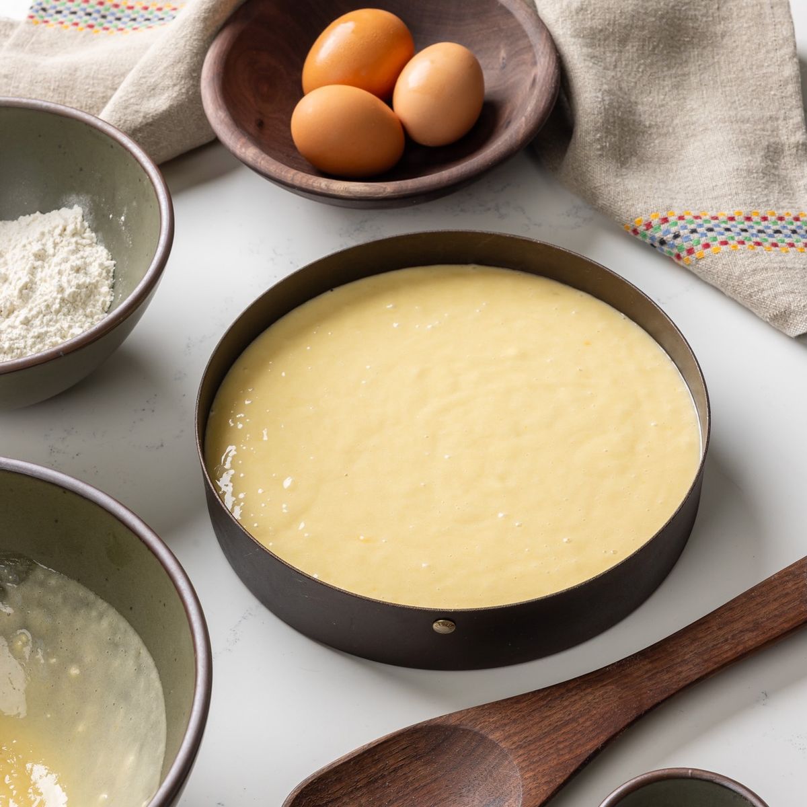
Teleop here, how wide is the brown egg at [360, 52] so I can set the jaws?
Maybe 44 millimeters.
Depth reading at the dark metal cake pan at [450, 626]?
About 621 millimeters.
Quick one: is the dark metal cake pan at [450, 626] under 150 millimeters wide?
No.
